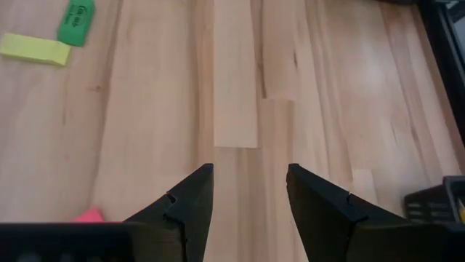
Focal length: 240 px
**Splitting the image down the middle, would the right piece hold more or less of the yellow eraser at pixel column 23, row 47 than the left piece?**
less

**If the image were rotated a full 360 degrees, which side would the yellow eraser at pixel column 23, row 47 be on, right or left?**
left

